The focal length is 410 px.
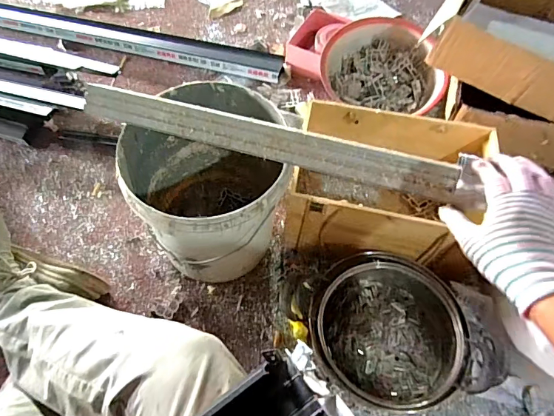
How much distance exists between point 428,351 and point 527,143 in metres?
0.48

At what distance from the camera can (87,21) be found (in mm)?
1347

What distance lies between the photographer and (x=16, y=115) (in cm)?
102.7

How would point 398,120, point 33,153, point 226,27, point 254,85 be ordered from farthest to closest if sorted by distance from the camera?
1. point 226,27
2. point 254,85
3. point 33,153
4. point 398,120

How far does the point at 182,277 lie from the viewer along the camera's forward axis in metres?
0.90

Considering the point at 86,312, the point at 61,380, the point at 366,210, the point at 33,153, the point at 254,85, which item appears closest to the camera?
the point at 61,380

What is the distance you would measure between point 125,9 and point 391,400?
1.46 metres

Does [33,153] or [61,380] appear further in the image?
[33,153]

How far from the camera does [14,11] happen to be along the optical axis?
4.505ft

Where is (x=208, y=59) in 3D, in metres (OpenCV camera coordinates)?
(-0.209, -0.452, 1.216)

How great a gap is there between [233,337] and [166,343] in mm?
379

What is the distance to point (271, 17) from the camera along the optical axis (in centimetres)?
140.6

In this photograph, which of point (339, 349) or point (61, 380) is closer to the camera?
point (61, 380)

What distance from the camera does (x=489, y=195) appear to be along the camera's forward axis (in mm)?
504

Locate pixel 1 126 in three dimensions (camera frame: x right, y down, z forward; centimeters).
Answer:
(-74.0, -21.9, 102.6)

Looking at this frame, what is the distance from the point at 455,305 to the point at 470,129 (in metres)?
0.35

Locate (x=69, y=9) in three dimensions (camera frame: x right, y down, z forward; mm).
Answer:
(-762, -731, 1402)

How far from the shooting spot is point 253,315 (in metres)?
0.87

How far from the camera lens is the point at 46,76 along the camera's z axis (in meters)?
1.19

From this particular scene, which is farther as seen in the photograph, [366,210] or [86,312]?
[366,210]

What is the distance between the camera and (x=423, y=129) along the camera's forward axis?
2.905 feet

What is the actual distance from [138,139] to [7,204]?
488 mm

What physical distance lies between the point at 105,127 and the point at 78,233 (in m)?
0.34
